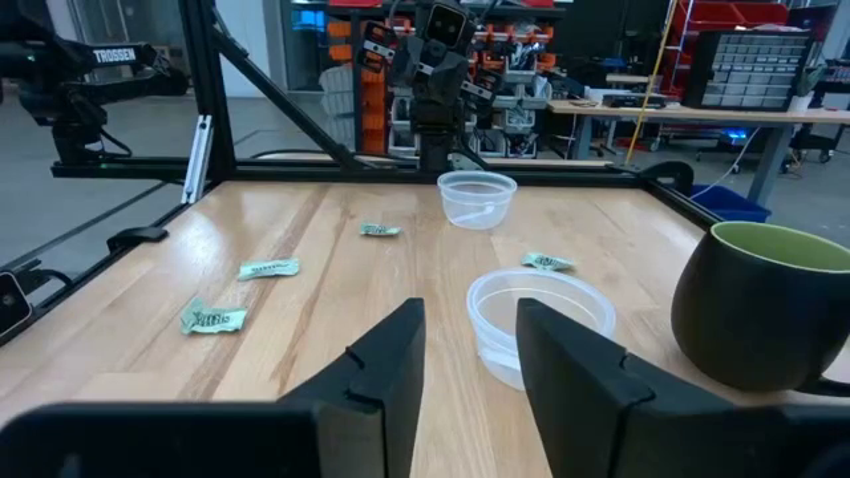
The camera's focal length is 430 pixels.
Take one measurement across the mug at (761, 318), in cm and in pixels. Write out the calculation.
Physical size ≈ 12.6 cm
Edges: (758, 391), (767, 225)
Apparent size = √((767 − 758)² + (391 − 225)²) = 166 px
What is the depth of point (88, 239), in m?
2.352
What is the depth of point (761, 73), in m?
2.237
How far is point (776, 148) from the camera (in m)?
2.578
